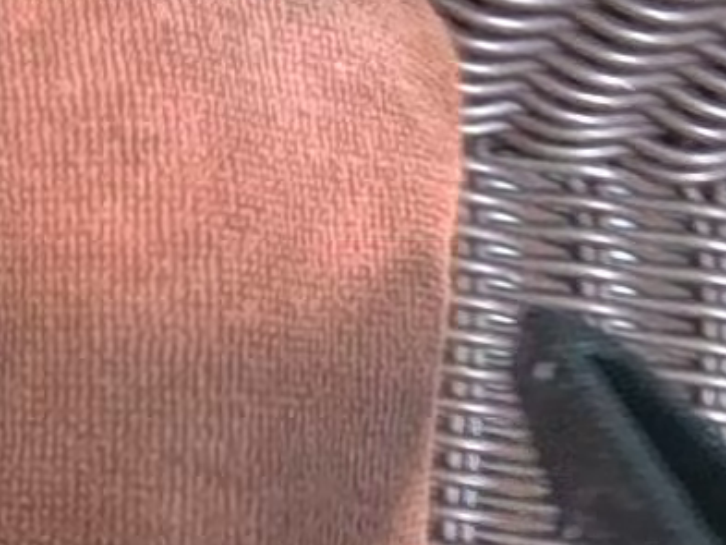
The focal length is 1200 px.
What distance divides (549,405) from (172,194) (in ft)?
0.154

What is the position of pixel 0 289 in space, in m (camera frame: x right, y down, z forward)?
(-0.039, 0.002, 0.124)

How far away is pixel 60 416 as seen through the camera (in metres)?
0.124

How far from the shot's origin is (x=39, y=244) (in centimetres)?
12.6

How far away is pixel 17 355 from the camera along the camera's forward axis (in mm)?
123

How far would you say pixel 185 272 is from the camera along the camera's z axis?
0.432ft

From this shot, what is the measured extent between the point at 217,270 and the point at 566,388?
1.53 inches

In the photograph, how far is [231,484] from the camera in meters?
0.132

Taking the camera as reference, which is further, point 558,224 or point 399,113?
point 558,224

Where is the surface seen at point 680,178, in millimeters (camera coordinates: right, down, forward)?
(52, -15, 223)

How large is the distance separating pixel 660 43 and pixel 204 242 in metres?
0.090

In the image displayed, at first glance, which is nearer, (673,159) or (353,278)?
(353,278)

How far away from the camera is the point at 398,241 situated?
5.81 inches

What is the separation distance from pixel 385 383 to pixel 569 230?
8.0 cm

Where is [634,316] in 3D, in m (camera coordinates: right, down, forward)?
(0.044, 0.008, 0.217)

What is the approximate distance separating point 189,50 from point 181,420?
0.138 ft

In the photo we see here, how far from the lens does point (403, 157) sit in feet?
0.494

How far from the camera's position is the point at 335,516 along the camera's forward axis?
140 mm

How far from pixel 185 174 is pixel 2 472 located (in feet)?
0.127

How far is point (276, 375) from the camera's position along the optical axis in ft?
0.447
